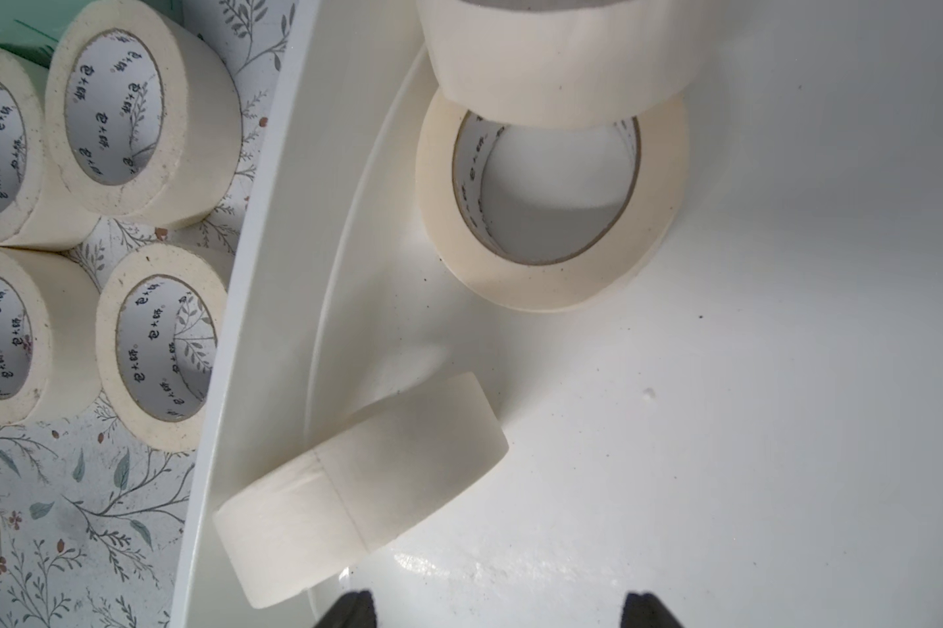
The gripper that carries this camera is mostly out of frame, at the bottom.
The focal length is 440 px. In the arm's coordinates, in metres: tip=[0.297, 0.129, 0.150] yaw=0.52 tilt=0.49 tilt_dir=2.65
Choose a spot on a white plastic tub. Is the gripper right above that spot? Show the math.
White plastic tub: pixel (830, 439)
Where the gripper would land: (581, 456)
Gap right in the image ≈ 0.110 m
Gap up in the image ≈ 0.015 m
Image right, in the arm's axes = (cos(yaw), sin(yaw)) = (cos(0.52), sin(0.52)) = (0.868, 0.497)
Image up, in the arm's axes = (-sin(yaw), cos(yaw)) = (-0.497, 0.868)
Move = gap right × image right + gap up × image up = 0.110 × (0.868, 0.497) + 0.015 × (-0.497, 0.868) = (0.088, 0.068) m
Goal = tip + move = (0.297, 0.129) + (0.088, 0.068) = (0.385, 0.197) m
Length of the move = √(0.088² + 0.068²) = 0.111 m
Lined up (within 0.02 m)? 0.111 ≥ 0.02, so no
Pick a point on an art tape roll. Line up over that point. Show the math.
Art tape roll: pixel (141, 91)
Where the gripper would land: (581, 456)
Gap right in the image ≈ -0.297 m
Gap up in the image ≈ 0.212 m
Image right, in the arm's axes = (cos(yaw), sin(yaw)) = (cos(0.52), sin(0.52)) = (0.868, 0.497)
Image up, in the arm's axes = (-sin(yaw), cos(yaw)) = (-0.497, 0.868)
Move = gap right × image right + gap up × image up = -0.297 × (0.868, 0.497) + 0.212 × (-0.497, 0.868) = (-0.363, 0.036) m
Goal = tip + move = (0.297, 0.129) + (-0.363, 0.036) = (-0.066, 0.165) m
Length of the move = √((-0.363)² + 0.036²) = 0.365 m
Lined up before moving (within 0.02 m)? 0.365 ≥ 0.02, so no
